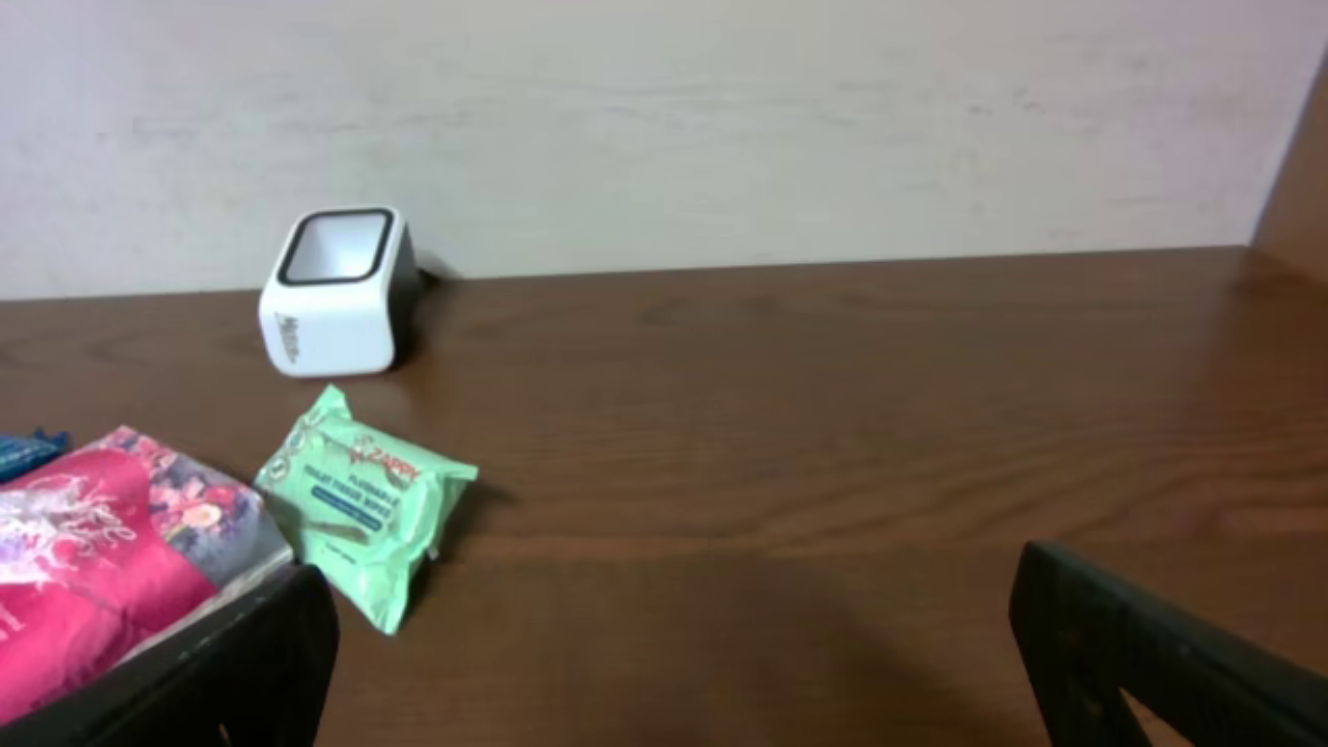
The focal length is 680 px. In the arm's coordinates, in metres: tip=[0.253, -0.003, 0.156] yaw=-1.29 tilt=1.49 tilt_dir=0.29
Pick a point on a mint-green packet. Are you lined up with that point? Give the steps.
Mint-green packet: pixel (362, 490)
Going straight down, the gripper lands: below the picture
Offset right in the picture: about -0.144 m
Offset up in the picture: about 0.177 m
Picture right, in the arm's axes = (cos(yaw), sin(yaw)) = (cos(-1.29), sin(-1.29)) = (0.277, -0.961)
Picture up, in the arm's axes = (-sin(yaw), cos(yaw)) = (0.961, 0.277)
Move = offset right * picture right + offset up * picture up = -0.144 * (0.277, -0.961) + 0.177 * (0.961, 0.277) = (0.130, 0.187) m
New position = tip + move = (0.253, -0.003) + (0.130, 0.187) = (0.383, 0.184) m
Distance to move = sqrt(0.130^2 + 0.187^2) = 0.228 m
Lined up (within 0.02 m)? 0.228 >= 0.02, so no
